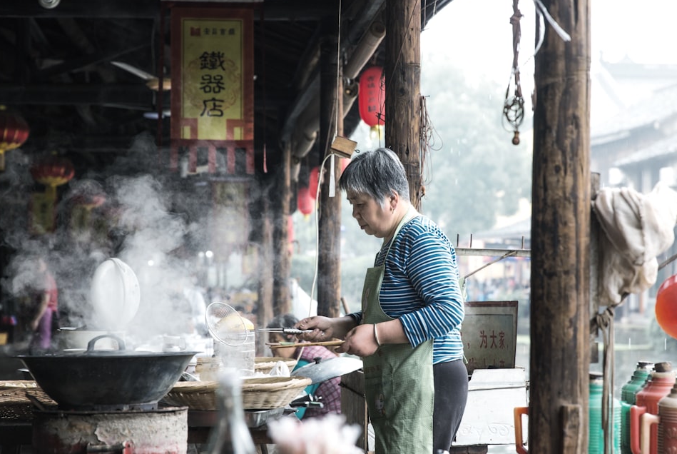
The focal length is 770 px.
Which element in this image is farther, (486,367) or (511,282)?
(511,282)

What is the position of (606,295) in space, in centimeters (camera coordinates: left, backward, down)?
(-91, -261, 23)

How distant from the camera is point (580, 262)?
2.56 meters

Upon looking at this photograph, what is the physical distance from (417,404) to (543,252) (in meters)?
0.79

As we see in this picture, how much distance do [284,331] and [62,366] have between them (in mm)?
892

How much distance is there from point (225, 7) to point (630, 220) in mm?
5572

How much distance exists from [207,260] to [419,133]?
18030 millimetres

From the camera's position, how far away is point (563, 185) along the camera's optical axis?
258cm

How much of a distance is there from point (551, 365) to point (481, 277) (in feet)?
119

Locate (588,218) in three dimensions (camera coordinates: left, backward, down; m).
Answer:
(-0.84, -2.58, -0.03)

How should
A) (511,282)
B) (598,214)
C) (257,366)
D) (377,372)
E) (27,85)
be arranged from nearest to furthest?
1. (598,214)
2. (377,372)
3. (257,366)
4. (27,85)
5. (511,282)

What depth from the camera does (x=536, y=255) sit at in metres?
2.64

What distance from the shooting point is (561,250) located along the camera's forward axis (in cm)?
257

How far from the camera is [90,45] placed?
11.3 meters

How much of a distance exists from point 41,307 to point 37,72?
3.12 m

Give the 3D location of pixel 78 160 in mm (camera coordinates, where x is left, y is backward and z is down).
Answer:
(5797, -17119, -1469)

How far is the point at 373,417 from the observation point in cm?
312

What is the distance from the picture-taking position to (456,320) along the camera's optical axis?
2.87 meters

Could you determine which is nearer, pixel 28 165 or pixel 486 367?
pixel 486 367

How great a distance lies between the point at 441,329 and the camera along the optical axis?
2864mm

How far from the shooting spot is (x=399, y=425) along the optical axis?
2.97 metres

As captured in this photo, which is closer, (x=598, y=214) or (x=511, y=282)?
(x=598, y=214)

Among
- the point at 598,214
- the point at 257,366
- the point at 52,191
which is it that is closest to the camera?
the point at 598,214
